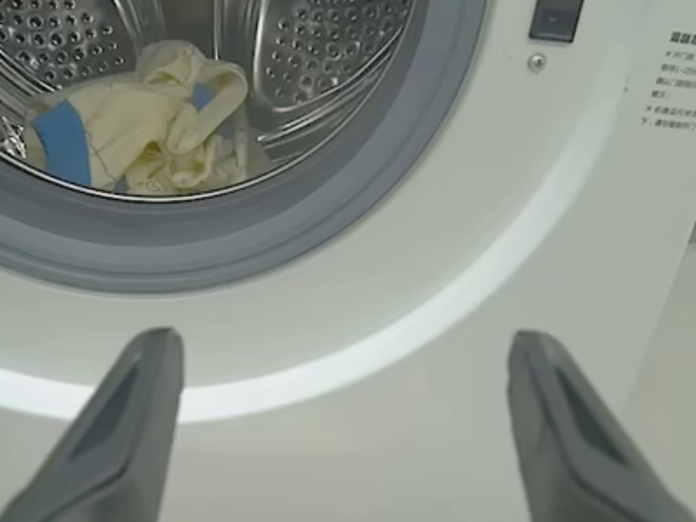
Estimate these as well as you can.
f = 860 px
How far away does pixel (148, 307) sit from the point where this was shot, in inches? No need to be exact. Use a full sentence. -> Along the camera's viewing axis, pixel (148, 307) is 18 inches out.
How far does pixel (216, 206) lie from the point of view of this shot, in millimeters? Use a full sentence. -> Pixel (216, 206) sits 469 millimeters from the camera.
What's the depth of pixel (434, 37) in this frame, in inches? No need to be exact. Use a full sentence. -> Pixel (434, 37) has a depth from the camera of 16 inches.
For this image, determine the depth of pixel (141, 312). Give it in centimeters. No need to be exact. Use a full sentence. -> Along the camera's viewing axis, pixel (141, 312) is 47 centimeters out.
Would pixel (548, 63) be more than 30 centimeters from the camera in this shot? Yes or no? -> yes
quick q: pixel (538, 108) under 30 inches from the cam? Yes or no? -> yes
